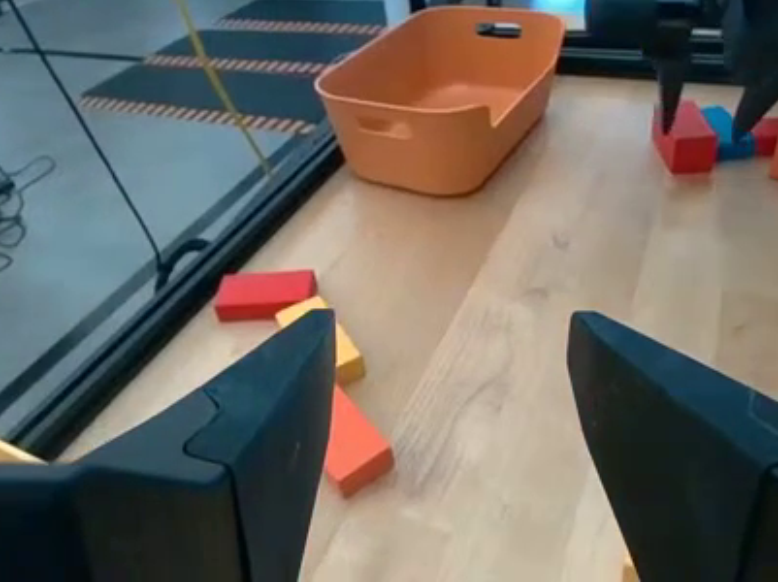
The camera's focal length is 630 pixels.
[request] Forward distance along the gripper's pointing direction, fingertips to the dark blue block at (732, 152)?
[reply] 0.360 m
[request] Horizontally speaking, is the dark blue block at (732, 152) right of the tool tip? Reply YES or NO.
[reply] YES
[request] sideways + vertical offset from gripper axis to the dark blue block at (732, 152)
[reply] right by 0.238 m, down by 0.042 m
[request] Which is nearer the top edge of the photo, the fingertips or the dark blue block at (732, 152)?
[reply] the dark blue block at (732, 152)
